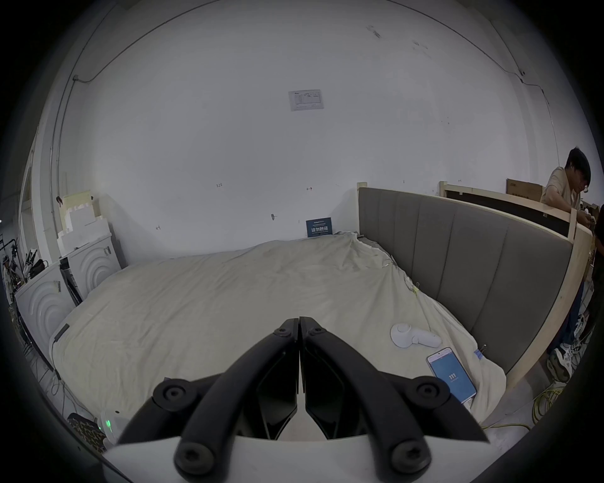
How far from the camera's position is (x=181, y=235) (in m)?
1.203

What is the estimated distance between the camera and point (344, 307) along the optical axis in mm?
517

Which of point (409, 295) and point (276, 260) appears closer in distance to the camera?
point (409, 295)

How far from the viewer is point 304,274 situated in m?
0.742

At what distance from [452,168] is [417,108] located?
0.631 metres

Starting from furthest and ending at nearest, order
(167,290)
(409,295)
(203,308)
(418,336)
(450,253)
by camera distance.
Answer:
(167,290) > (203,308) > (409,295) > (450,253) > (418,336)

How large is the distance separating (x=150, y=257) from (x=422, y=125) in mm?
2621

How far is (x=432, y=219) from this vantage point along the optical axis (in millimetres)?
440

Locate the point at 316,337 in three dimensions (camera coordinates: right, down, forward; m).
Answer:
(0.007, 0.046, 0.078)

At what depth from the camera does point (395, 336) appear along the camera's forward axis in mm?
360

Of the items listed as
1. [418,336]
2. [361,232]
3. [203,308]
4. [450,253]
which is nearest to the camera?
[418,336]

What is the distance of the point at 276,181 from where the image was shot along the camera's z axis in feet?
3.777

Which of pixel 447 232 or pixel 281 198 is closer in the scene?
pixel 447 232

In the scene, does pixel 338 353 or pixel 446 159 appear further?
pixel 446 159

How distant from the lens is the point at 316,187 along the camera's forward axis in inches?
46.56

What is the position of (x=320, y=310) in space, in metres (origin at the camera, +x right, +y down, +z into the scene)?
(0.057, 0.211, 0.524)

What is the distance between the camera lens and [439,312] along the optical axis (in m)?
0.369

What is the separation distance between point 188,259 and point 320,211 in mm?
1013

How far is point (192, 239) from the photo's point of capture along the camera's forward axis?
1220mm

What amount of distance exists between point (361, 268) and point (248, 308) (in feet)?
1.530

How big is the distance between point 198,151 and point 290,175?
2.282 ft

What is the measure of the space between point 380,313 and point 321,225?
0.883 m

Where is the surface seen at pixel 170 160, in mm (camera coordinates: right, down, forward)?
(-995, -612, 1016)
